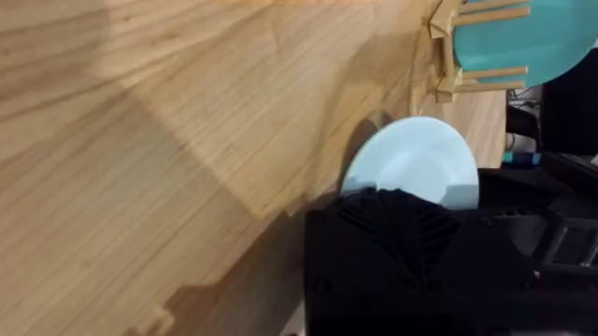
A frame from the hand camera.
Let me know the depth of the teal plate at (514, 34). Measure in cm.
approximately 31.5 cm
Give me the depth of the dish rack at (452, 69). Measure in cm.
approximately 33.8 cm
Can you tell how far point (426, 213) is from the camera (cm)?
approximately 16.5 cm
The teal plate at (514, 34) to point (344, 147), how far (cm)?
approximately 24.7 cm
